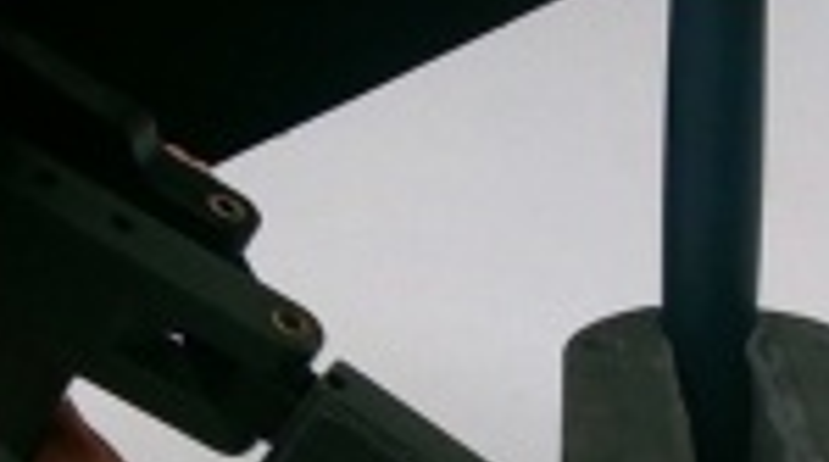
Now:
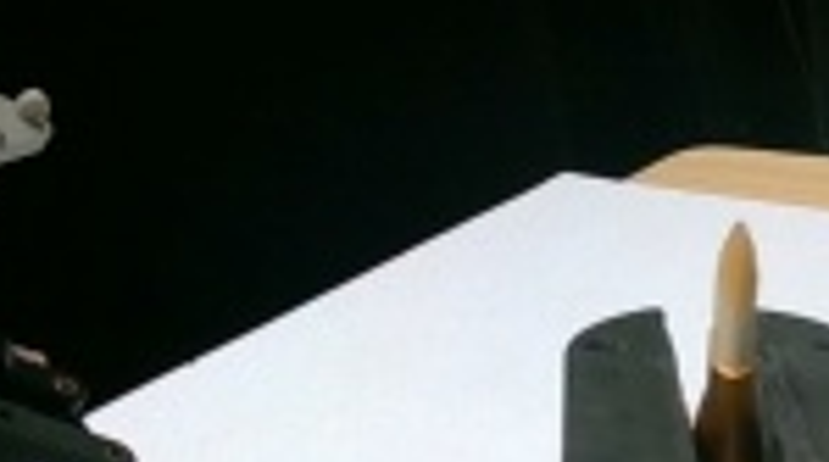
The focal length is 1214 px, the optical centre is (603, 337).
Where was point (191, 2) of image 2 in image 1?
out of view
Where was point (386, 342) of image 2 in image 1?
[492, 111]
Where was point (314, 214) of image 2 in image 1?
[395, 6]
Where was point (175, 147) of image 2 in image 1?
out of view
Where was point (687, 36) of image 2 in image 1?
out of view
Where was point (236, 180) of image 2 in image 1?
out of view
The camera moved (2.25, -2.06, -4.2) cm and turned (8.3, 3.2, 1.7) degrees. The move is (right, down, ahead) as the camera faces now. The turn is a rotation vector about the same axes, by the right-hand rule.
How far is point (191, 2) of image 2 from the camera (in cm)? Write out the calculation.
Same point in image 1: out of view, so can't triangulate
Depth by eye ≈ 128.7 cm
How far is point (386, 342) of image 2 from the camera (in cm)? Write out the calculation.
Same point in image 1: (492, 111)
Lens distortion: small
Corrected for the turn = (492, 111) rotated by (-8.3, -3.2, -1.7) degrees = (421, 293)
Shift in y = 293 - 342 = -49 px
Pixels from centre = 293 - 337 = -44 px
Depth = (focal length * move down - pixels from centre * move ahead) / shift = (1214 * (-2.06) - (-44) * (-4.2)) / (-49) = (-2500.84 - 184.8) / (-49) = -2685.64 / (-49) = 54.8 cm
